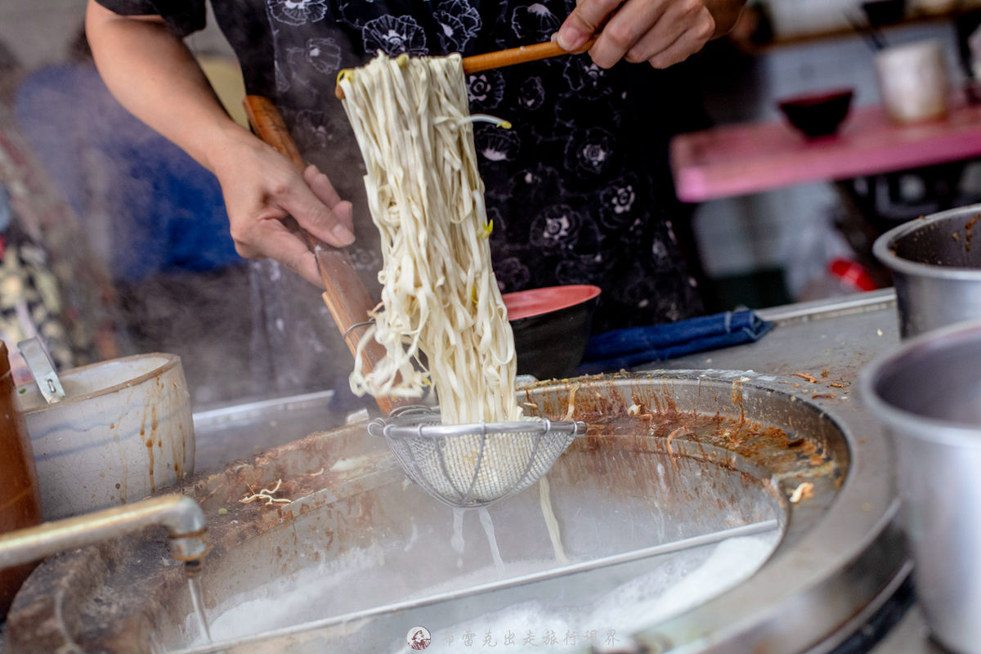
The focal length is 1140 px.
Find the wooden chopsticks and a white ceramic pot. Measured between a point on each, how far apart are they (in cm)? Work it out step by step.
Wooden chopsticks: at (509, 58), depth ≈ 74.9 cm
White ceramic pot: at (109, 433), depth ≈ 75.8 cm
Gap across the image ≈ 36.3 cm
Depth gap = 75.8 - 74.9 = 0.9 cm
Straight-line distance = √(gap across the image² + depth gap²) = √(36.3² + 0.9²) = 36.3 cm
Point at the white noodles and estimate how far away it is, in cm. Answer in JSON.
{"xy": [428, 241], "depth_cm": 78.9}
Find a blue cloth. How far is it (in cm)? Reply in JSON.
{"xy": [669, 339], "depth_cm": 93.5}
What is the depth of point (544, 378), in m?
0.891
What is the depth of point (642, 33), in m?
0.791
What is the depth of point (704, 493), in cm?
77.5
